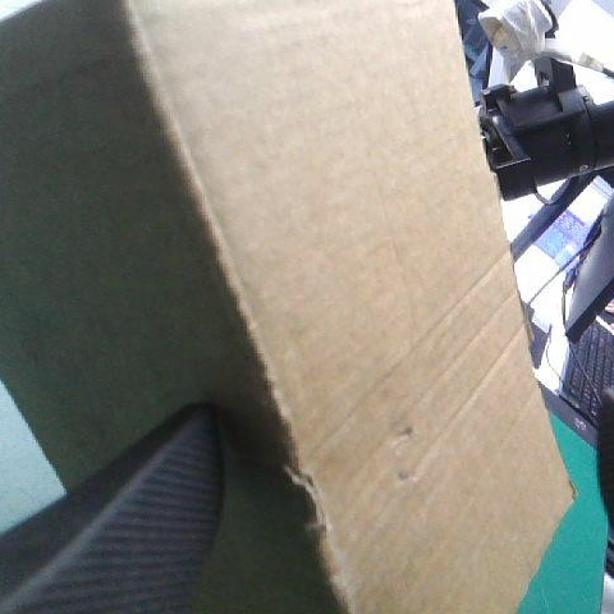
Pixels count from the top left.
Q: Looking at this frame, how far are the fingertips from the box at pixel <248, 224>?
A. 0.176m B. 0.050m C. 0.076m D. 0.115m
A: B. 0.050m
